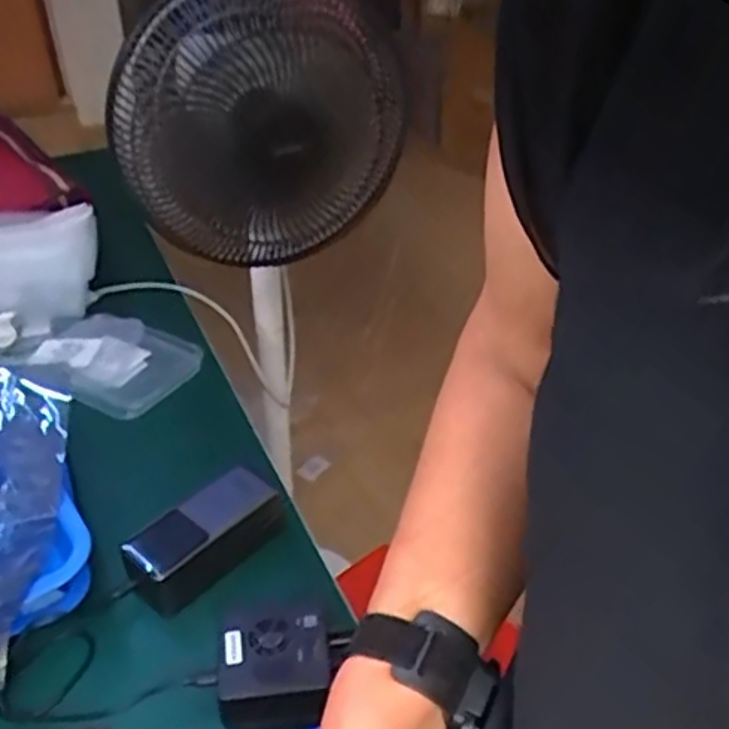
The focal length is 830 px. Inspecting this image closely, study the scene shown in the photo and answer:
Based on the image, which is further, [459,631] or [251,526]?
[251,526]

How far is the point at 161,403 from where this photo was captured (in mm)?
845

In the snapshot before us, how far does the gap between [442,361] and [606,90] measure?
6.372ft

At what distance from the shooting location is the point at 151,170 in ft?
2.559

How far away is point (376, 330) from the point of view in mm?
2007

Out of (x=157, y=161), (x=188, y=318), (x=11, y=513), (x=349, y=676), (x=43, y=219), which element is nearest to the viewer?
(x=349, y=676)

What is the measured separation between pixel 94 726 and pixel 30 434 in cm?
22.7

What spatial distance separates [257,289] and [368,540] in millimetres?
855

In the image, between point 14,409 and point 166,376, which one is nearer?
point 14,409

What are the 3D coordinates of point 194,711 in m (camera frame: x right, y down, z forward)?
(-0.119, 0.244, 0.577)

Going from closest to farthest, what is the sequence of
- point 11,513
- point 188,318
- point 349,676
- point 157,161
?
1. point 349,676
2. point 11,513
3. point 157,161
4. point 188,318

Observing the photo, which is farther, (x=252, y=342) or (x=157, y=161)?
(x=252, y=342)

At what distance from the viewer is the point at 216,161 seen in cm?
80.0

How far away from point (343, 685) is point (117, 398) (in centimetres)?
53.3

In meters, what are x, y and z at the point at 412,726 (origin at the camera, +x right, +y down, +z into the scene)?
(0.022, 0.163, 0.371)

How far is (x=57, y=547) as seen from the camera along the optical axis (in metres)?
0.611

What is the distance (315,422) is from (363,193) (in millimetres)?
877

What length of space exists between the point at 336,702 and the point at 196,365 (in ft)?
1.821

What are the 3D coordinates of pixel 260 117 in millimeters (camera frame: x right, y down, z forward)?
(-99, -235, 801)

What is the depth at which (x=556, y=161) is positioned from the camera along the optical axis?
0.288 m

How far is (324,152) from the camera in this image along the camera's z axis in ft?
2.861

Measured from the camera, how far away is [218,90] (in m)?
0.819

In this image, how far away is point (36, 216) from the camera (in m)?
0.848
